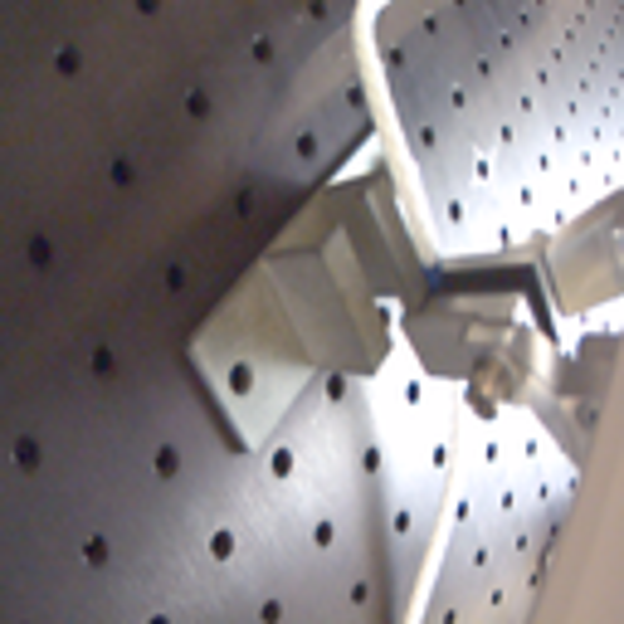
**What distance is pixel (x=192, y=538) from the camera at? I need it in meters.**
0.128m

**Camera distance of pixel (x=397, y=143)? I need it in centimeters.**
13.4cm

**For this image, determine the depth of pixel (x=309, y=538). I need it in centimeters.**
15.0cm

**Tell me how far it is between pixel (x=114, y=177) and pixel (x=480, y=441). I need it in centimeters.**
15.7cm

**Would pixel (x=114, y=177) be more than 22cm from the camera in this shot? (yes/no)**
no

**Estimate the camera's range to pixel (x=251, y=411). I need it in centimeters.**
13.4cm

